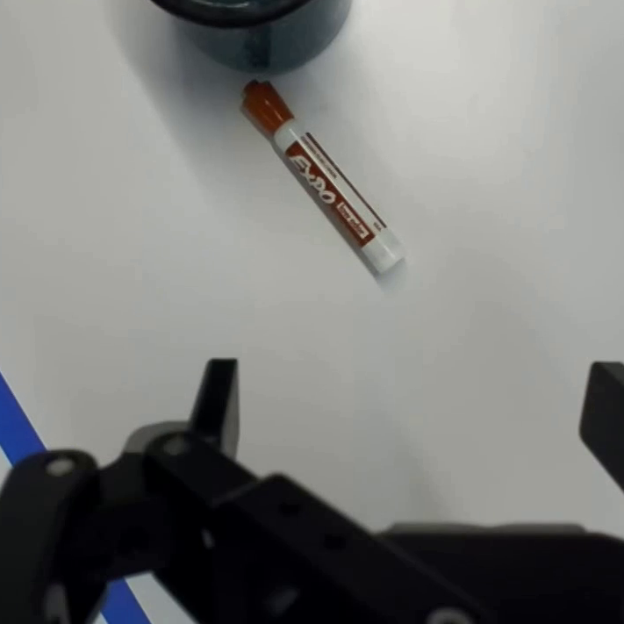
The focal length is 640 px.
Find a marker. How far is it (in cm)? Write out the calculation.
Pixel: (370, 234)
Opposite edges: (249, 83), (394, 264)
Size in pixels = sqrt((394 - 249)^2 + (264 - 83)^2) = 232 px
Real size ≈ 12.2 cm
Depth = focal length * real size / size in pixels = 640 * 12.2 / 232 = 33.7 cm
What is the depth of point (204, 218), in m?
0.351
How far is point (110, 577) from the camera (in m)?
0.116
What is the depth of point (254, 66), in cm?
32.7
